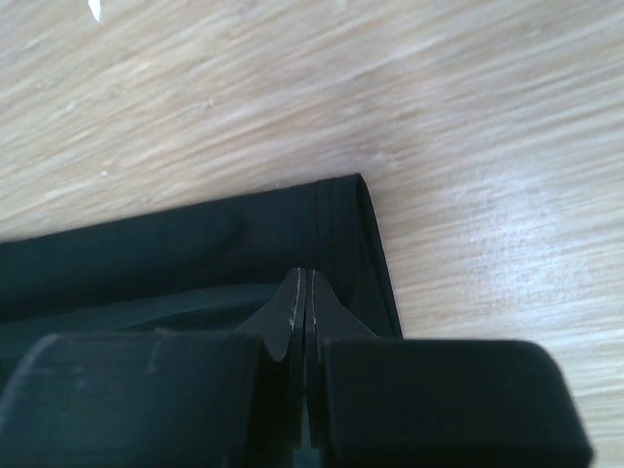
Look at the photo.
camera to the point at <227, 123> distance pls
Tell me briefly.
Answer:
Around 18.8 cm.
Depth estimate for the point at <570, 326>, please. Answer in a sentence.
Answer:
The depth is 16.0 cm.
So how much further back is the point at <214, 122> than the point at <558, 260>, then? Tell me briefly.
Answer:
Roughly 3.2 cm farther from the camera.
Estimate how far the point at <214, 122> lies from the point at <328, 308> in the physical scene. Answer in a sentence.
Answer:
I'd say 12.7 cm.
